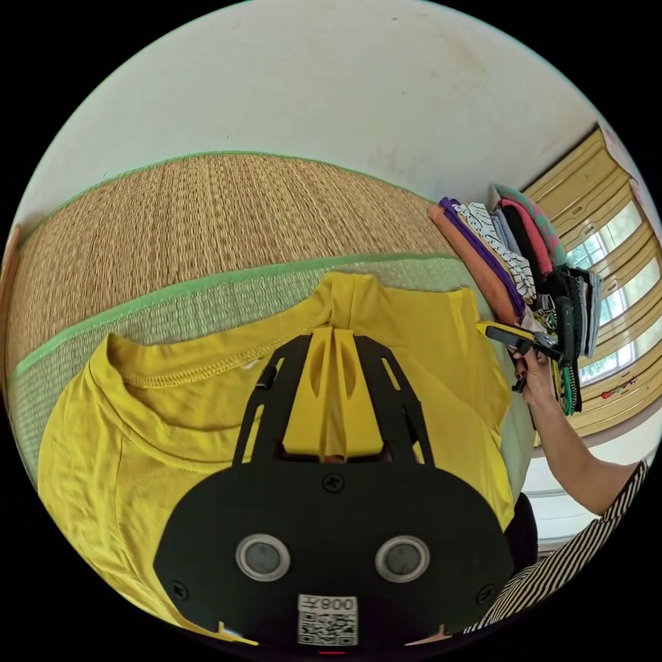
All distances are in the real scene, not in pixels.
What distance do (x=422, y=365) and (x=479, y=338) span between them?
33.5 centimetres

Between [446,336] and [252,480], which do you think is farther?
[446,336]

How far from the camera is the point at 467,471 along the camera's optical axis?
339 millimetres

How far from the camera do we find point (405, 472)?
0.161 ft

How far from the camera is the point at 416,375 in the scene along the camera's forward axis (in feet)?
1.151

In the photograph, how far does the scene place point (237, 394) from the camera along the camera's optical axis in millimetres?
211

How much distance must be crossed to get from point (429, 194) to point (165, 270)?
1.192 meters

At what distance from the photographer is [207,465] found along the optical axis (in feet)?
0.546

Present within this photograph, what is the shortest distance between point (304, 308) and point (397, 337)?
0.590 ft

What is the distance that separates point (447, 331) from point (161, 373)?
0.562 meters

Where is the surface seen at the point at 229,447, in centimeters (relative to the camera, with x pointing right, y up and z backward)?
(-12.2, -12.7, -18.6)

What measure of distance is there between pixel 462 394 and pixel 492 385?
0.207 m

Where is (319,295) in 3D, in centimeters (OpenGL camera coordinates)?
(-2.3, 6.5, -30.0)

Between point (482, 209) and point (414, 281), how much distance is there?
84.0 cm

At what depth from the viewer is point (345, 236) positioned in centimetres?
38.9

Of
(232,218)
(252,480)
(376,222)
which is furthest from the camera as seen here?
(376,222)

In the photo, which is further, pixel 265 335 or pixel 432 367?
pixel 432 367

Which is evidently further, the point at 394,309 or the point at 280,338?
the point at 394,309

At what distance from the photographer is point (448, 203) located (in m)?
0.604

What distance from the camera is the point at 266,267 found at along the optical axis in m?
0.284

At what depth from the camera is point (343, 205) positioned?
431 millimetres

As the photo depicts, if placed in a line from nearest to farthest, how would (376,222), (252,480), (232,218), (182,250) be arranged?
(252,480)
(182,250)
(232,218)
(376,222)

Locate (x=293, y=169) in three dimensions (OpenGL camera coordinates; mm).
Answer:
(-111, 457, -406)
